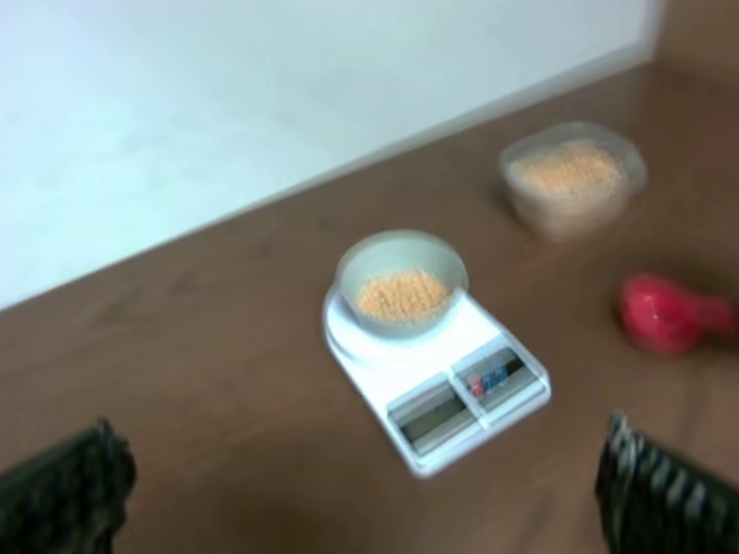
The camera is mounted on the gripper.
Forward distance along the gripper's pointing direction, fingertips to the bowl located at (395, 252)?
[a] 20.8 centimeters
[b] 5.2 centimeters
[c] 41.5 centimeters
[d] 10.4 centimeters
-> c
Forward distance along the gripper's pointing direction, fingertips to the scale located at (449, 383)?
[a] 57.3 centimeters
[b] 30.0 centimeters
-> b
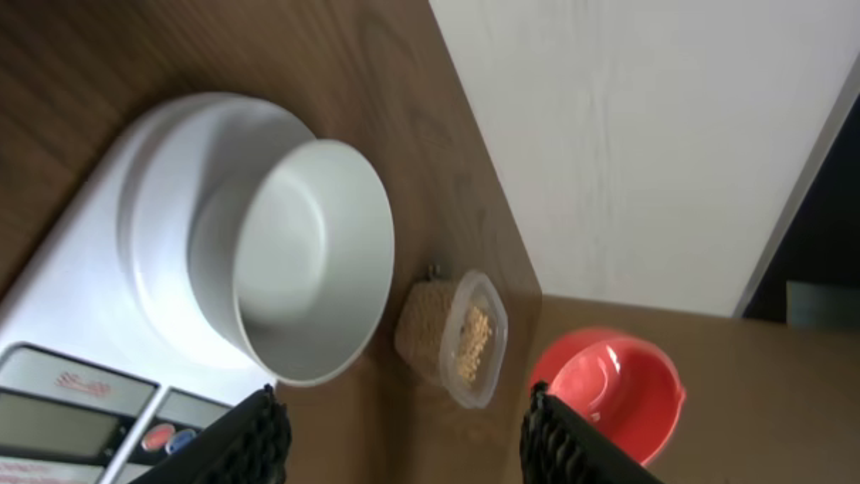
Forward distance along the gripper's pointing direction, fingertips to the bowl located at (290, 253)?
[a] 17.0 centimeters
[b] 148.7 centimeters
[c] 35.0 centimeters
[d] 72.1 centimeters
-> a
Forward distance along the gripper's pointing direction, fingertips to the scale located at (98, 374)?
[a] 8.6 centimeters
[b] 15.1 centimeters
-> a
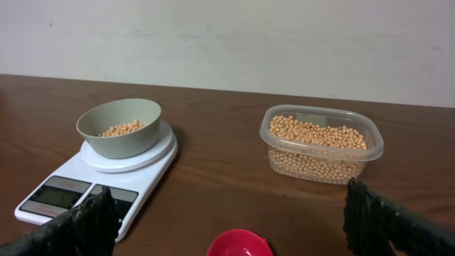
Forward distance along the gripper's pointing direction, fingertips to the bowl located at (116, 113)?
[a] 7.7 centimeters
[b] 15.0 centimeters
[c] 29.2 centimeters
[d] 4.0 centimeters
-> c
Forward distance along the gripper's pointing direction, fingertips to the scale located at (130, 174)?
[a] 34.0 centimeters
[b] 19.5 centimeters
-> b
